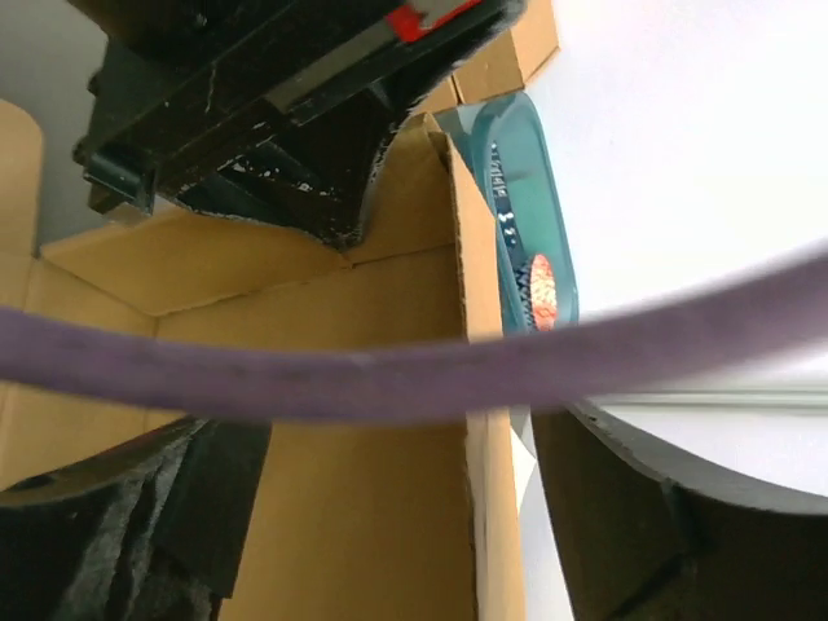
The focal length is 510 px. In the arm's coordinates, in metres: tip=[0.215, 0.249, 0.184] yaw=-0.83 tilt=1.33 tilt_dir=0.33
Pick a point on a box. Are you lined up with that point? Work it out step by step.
Box: pixel (378, 523)
Spot straight below the gripper: (95, 398)
Offset right in the image ≈ 0.040 m
Offset up in the image ≈ -0.047 m
Image right, in the arm's axes = (cos(yaw), sin(yaw)) = (cos(-0.83), sin(-0.83)) = (0.675, -0.738)
Image up, in the arm's axes = (-sin(yaw), cos(yaw)) = (0.738, 0.675)
Move = offset right · image right + offset up · image up = 0.040 · (0.675, -0.738) + (-0.047) · (0.738, 0.675) = (-0.008, -0.061) m
New position = tip + move = (0.215, 0.249) + (-0.008, -0.061) = (0.207, 0.188) m
Distance to move = √((-0.008)² + (-0.061)²) = 0.062 m
Lined up (within 0.02 m)? 0.062 ≥ 0.02, so no
